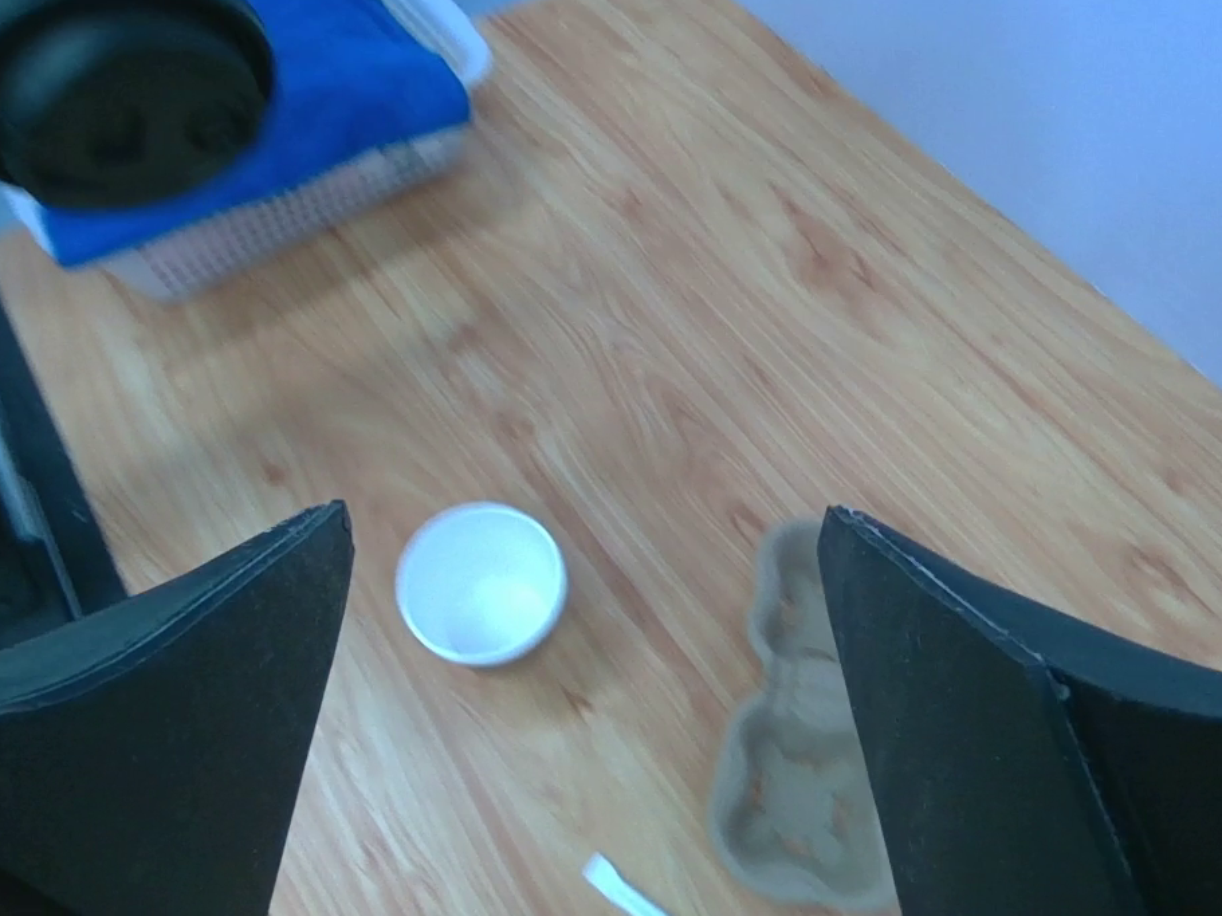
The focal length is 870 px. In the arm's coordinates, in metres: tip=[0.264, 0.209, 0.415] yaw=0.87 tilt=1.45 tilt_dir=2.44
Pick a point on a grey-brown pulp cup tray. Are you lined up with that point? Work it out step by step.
Grey-brown pulp cup tray: pixel (793, 820)
Where the gripper would land if it went straight down: (612, 844)
Offset right in the picture ≈ 0.102 m
Offset up in the picture ≈ 0.011 m
Picture right, in the arm's axes = (cos(yaw), sin(yaw)) = (cos(0.87), sin(0.87)) = (0.645, 0.764)
Picture up, in the arm's axes = (-sin(yaw), cos(yaw)) = (-0.764, 0.645)
Move = offset right × picture right + offset up × picture up = 0.102 × (0.645, 0.764) + 0.011 × (-0.764, 0.645) = (0.057, 0.085) m
New position = tip + move = (0.264, 0.209) + (0.057, 0.085) = (0.321, 0.294) m
Length of the move = √(0.057² + 0.085²) = 0.102 m
Lined up (within 0.02 m)? 0.102 ≥ 0.02, so no
